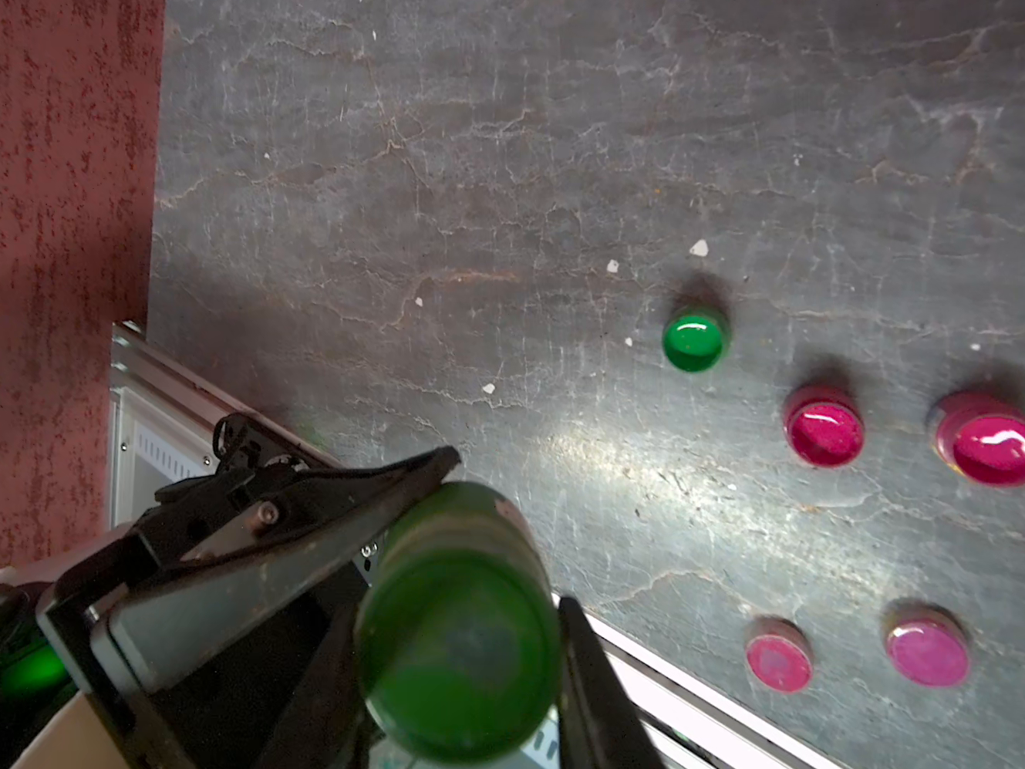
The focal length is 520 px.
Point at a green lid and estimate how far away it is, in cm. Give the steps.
Location: (454, 679)
Endpoints: (355, 638), (557, 611)
Size in pixels = √((557 - 355)² + (638 - 611)²) = 204 px
True size ≈ 3.2 cm
Depth = focal length × true size / size in pixels = 520 × 3.2 / 204 = 8.2 cm
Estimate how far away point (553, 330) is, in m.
0.339
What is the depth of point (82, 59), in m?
0.492
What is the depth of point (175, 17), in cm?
47.8
